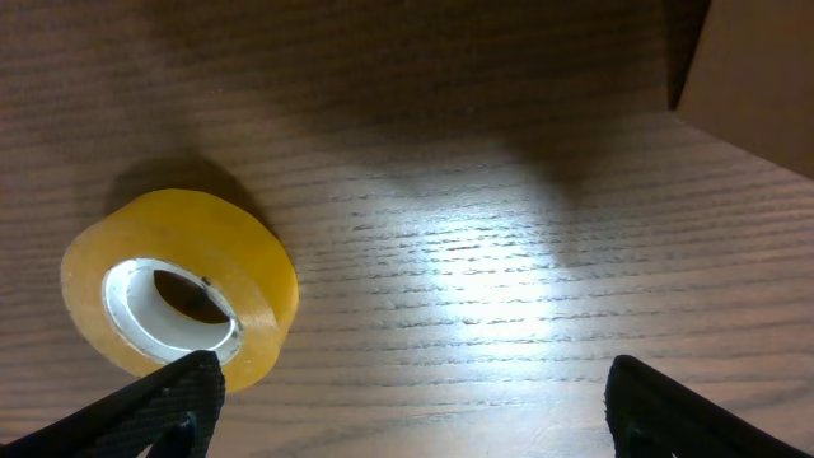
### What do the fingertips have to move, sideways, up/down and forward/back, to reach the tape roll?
0.048m to the left, then 0.023m up, then 0.011m forward

